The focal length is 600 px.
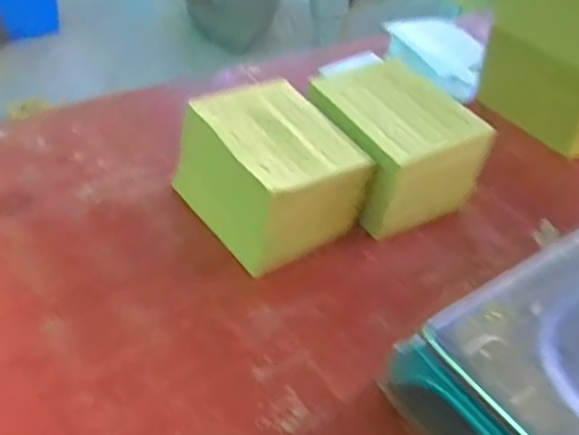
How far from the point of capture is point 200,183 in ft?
1.931

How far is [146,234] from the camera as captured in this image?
0.589m

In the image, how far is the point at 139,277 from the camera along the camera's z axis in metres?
0.551

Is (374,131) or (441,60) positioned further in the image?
(441,60)

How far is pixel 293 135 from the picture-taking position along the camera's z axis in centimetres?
56.7

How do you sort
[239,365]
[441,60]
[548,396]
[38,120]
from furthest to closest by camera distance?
1. [441,60]
2. [38,120]
3. [239,365]
4. [548,396]

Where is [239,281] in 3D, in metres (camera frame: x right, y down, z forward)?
(-0.046, 0.059, 0.556)

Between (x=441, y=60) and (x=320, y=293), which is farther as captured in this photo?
(x=441, y=60)

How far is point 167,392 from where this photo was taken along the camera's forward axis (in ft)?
1.533

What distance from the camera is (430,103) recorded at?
607 millimetres

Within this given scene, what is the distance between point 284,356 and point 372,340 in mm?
79

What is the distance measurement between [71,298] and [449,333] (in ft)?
1.064

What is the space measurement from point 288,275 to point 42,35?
7.204ft

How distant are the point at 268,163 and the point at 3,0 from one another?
2158 mm

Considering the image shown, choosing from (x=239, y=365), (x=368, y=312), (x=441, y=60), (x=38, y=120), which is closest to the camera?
(x=239, y=365)

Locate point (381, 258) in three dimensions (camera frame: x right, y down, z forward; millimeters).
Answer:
(92, 40, 598)

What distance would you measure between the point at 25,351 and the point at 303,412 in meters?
0.229

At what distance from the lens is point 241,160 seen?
529 millimetres

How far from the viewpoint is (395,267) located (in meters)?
0.591

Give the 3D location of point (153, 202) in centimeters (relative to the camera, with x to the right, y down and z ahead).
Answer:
(-14.1, -1.5, 62.1)

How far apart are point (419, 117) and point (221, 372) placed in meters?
0.307

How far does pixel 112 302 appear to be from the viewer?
52.9 cm
